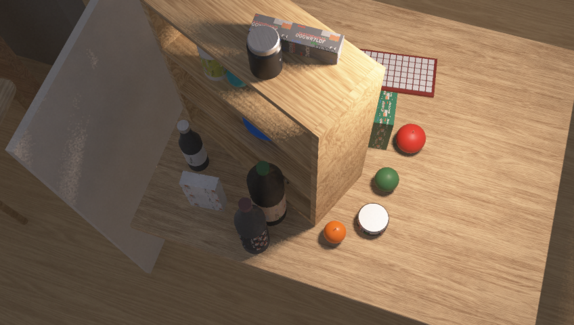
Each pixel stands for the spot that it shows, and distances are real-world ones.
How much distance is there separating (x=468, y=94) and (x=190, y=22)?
91.3 cm

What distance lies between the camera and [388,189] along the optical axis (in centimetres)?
157.4

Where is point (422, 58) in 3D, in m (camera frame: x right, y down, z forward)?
(0.406, -0.311, 1.760)

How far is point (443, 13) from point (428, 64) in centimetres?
113.2

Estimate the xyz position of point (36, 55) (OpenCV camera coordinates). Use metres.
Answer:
(-1.142, -0.485, 2.678)

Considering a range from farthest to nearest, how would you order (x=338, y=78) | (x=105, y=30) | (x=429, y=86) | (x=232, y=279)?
(x=232, y=279)
(x=429, y=86)
(x=105, y=30)
(x=338, y=78)

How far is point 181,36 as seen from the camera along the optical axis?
54.51 inches

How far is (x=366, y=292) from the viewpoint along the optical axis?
151.2 centimetres

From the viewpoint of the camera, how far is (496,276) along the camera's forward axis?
151.7 centimetres

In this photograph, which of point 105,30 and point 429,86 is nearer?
point 105,30

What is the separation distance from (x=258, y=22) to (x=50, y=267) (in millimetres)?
1658

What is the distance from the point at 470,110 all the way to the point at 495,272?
47.2 centimetres

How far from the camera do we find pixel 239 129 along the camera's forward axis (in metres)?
1.486

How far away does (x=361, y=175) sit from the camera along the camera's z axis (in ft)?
5.340

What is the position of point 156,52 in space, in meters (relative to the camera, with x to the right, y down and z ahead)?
(-0.396, -0.333, 1.779)

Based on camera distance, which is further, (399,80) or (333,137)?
(399,80)

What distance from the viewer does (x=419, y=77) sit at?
1.735 meters

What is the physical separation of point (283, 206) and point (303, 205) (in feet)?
0.323

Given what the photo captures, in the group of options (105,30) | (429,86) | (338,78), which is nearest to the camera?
(338,78)

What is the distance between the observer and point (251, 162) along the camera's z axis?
64.80 inches

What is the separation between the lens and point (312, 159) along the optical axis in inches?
46.77

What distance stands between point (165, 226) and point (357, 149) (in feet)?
1.890

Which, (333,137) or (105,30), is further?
(105,30)
